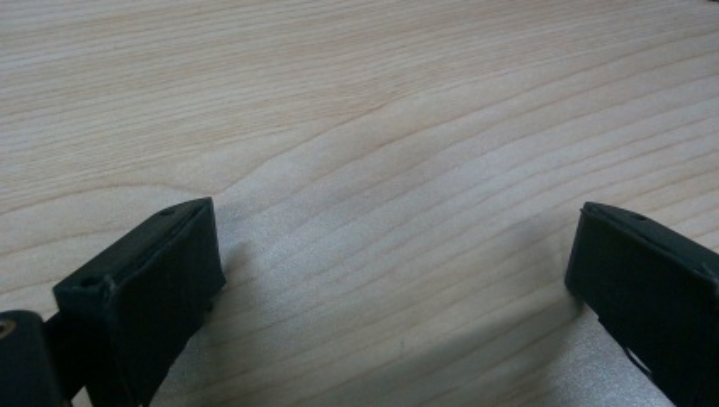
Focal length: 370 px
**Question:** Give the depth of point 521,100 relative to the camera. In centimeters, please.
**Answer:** 13.1 centimeters.

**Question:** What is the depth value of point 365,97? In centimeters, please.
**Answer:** 13.1 centimeters.

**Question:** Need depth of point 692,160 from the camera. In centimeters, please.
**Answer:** 12.5 centimeters.

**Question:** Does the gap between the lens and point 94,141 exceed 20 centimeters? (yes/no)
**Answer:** No.

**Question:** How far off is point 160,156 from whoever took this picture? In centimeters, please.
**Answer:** 12.1 centimeters.

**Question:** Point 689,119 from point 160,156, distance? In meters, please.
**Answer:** 0.185 meters.

